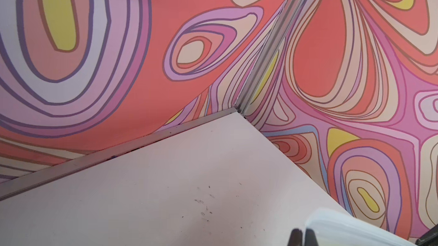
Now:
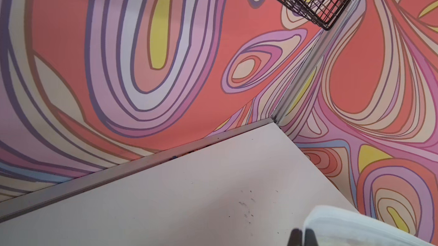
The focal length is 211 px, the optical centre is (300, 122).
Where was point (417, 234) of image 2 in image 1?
[386, 211]
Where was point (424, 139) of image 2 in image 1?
[388, 118]
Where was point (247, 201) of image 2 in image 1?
[205, 198]
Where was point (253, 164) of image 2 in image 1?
[212, 158]
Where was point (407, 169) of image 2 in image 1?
[374, 149]
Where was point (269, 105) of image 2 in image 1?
[231, 94]
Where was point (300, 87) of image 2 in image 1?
[263, 73]
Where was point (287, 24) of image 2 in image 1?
[238, 1]
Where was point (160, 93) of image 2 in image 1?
[78, 81]
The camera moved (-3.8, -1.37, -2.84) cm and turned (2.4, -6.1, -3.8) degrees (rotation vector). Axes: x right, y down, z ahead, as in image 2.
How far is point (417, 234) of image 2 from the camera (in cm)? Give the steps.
In image 1: (386, 211)
Lens distortion: small, but non-square pixels can throw off triangulation
Depth by eye ~ 65.0 cm
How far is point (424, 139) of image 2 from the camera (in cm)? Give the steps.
In image 1: (388, 118)
Lens distortion: small
Corrected for the turn = (388, 118) rotated by (-2.4, 6.1, 3.8) degrees = (416, 134)
Disparity in x = 416 - 424 = -8 px, too small to triangulate
Depth by eye ~ 59.1 cm
